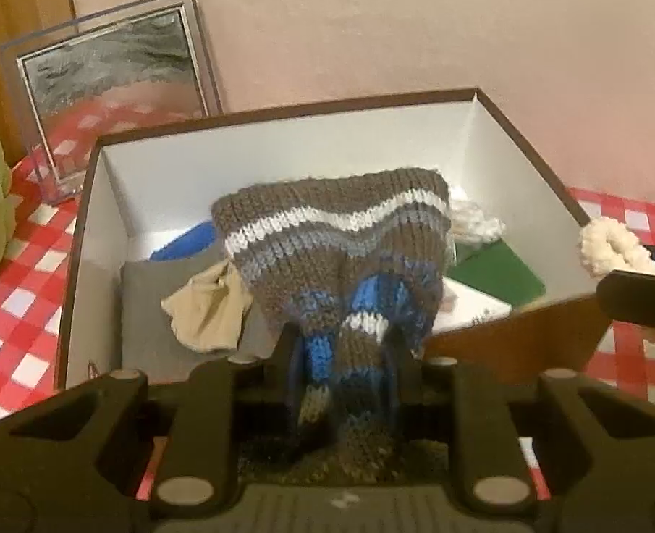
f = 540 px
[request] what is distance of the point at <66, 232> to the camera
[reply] Approximately 498 mm
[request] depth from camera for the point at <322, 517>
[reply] Approximately 60 mm
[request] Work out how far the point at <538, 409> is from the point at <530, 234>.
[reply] Approximately 349 mm
